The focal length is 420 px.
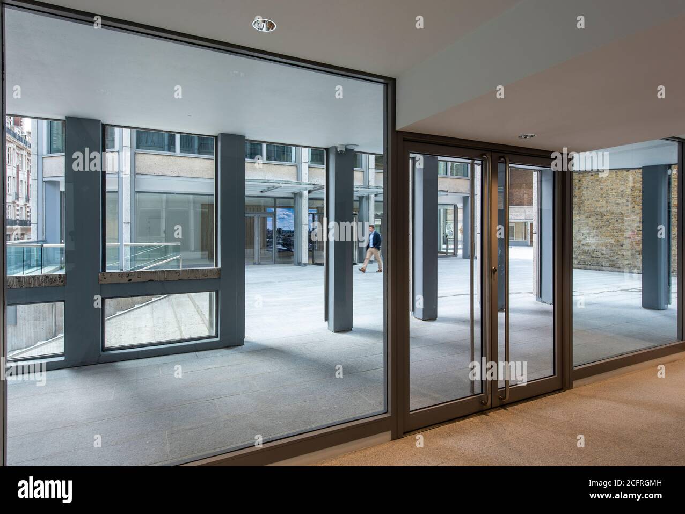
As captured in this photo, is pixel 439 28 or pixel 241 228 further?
pixel 241 228

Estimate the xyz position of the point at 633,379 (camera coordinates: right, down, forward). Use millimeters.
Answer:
(3299, 1388, 4744)

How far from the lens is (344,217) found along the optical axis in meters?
3.67

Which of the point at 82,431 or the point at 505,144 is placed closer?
the point at 82,431

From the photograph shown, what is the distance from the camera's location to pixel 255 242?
3.32m

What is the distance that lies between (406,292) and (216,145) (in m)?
1.95

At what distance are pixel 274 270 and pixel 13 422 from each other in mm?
1874

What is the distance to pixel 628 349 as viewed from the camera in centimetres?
512

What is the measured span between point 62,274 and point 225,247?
1.16 metres

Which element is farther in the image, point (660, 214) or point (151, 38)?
point (660, 214)

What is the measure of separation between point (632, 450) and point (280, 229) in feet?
10.4

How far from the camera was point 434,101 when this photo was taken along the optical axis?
9.52 ft

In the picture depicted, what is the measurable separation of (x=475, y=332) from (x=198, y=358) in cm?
247

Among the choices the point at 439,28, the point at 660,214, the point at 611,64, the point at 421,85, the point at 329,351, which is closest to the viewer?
the point at 611,64

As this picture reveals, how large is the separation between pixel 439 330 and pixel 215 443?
7.30 ft

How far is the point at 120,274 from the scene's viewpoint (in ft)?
11.3

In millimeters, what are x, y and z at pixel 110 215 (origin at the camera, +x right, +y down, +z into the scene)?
(-1768, -319, 3168)

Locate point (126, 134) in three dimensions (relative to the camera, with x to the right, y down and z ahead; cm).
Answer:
(-169, -96, 325)

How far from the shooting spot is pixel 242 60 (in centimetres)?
300

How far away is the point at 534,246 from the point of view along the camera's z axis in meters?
4.21

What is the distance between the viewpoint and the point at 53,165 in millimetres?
2868

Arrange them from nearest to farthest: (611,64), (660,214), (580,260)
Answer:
(611,64) < (580,260) < (660,214)

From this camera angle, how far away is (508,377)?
396 cm
